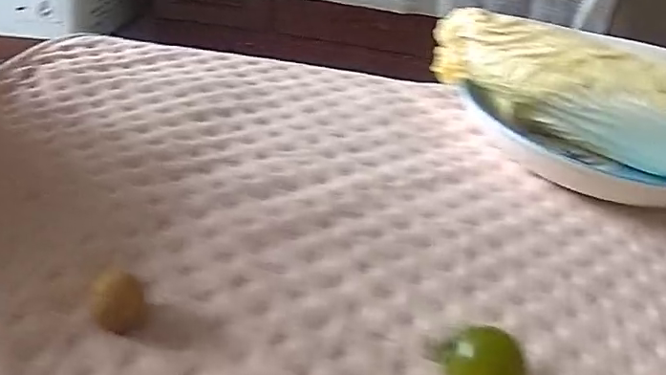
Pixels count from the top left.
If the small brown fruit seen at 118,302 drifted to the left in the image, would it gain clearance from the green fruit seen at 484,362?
yes
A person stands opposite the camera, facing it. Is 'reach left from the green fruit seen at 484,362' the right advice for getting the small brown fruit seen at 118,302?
no
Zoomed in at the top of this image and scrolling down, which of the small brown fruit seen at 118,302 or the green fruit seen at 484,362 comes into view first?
the small brown fruit
